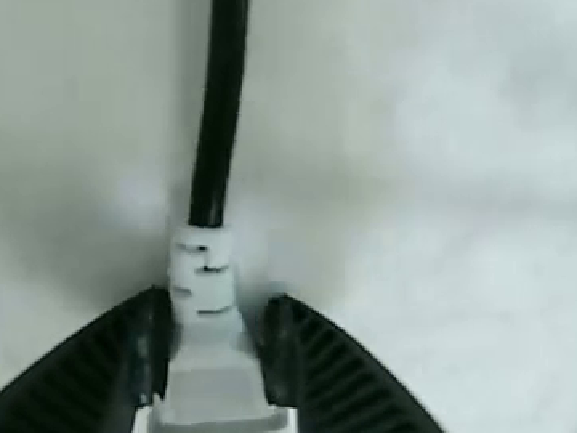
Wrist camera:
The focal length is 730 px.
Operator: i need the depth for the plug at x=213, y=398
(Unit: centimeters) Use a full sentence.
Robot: The distance between the lens and the plug at x=213, y=398 is 12.6 cm.
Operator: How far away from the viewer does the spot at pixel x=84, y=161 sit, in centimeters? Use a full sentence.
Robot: The camera sees the spot at pixel x=84, y=161 at a depth of 11.9 cm.
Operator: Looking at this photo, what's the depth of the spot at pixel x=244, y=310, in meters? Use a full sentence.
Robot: The camera sees the spot at pixel x=244, y=310 at a depth of 0.136 m.
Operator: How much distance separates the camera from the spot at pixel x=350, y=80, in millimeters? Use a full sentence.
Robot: From the viewpoint of this photo, the spot at pixel x=350, y=80 is 117 mm away.
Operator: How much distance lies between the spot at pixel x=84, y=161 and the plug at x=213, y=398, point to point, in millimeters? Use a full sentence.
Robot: The distance separating the spot at pixel x=84, y=161 and the plug at x=213, y=398 is roughly 47 mm.
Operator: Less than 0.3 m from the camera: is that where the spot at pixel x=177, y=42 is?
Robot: yes
